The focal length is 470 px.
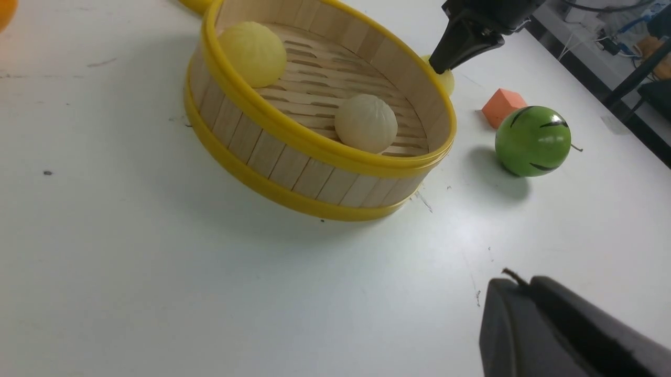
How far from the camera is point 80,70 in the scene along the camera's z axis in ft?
1.110

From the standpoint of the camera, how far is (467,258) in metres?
0.405

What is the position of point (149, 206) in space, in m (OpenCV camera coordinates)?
(-0.116, 0.007, 0.293)

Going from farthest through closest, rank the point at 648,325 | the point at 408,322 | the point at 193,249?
the point at 648,325
the point at 408,322
the point at 193,249

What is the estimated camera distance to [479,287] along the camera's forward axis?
38.6cm

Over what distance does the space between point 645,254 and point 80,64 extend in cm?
61.3

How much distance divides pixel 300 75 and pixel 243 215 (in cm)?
16.0

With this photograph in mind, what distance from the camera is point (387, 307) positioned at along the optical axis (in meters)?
0.327

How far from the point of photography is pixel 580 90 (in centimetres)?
90.7

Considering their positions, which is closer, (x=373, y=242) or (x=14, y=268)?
(x=14, y=268)

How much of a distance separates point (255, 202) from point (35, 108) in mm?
149

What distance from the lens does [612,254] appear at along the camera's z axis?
526 mm

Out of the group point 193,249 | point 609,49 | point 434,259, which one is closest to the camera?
point 193,249

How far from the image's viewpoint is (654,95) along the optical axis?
107.3 cm

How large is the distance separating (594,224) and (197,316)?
47.8 centimetres

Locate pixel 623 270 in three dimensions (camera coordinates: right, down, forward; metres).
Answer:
(0.306, 0.082, 0.511)

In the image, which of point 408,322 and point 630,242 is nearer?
point 408,322

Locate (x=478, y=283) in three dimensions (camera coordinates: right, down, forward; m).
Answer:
(0.115, 0.073, 0.390)

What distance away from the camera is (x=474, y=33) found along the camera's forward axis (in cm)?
47.3

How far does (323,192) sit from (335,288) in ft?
0.220

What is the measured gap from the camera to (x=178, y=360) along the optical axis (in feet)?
0.791

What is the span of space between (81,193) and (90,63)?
123 mm

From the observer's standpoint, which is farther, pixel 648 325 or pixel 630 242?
pixel 630 242
